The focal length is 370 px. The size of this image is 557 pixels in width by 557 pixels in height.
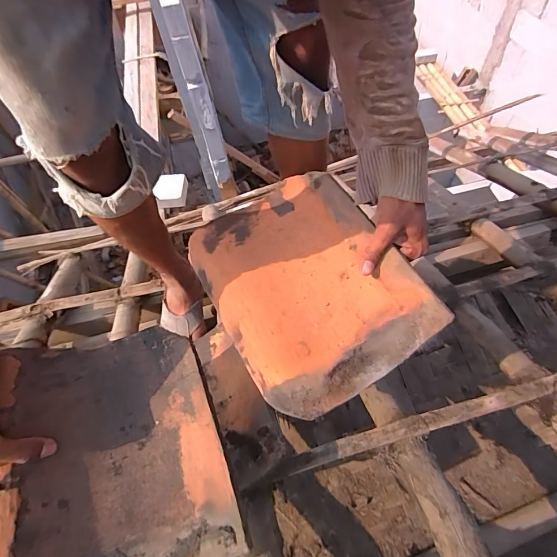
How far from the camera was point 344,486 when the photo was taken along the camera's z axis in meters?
0.719

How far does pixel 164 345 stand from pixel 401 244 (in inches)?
13.62

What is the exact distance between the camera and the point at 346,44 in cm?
38.4

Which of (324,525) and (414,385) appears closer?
(324,525)

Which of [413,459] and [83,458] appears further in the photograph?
[413,459]

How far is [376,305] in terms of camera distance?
17.07 inches

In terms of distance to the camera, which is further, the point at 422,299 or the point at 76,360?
the point at 76,360

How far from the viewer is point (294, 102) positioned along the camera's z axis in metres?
0.533

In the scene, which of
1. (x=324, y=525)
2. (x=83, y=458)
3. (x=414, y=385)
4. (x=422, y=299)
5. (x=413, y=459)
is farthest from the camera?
(x=414, y=385)

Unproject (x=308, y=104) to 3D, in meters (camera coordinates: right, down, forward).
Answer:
(0.048, -0.249, 0.534)

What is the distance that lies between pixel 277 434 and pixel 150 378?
0.612 feet

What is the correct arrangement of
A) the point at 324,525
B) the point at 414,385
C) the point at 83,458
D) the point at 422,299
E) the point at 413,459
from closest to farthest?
1. the point at 422,299
2. the point at 83,458
3. the point at 413,459
4. the point at 324,525
5. the point at 414,385

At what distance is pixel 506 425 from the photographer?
28.33 inches

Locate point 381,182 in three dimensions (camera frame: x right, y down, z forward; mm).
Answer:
(127, -114, 432)

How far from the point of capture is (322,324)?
450 millimetres

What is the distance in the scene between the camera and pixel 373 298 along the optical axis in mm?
437

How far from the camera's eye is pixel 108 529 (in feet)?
1.306

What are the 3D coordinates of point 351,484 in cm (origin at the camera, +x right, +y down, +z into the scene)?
(15.3, 41.8, 71.9)

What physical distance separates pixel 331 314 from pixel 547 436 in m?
0.606

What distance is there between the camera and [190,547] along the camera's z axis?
39.1cm

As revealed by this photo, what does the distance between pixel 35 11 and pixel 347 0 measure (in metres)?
0.302

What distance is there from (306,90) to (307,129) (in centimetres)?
8.4

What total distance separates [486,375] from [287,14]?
773mm
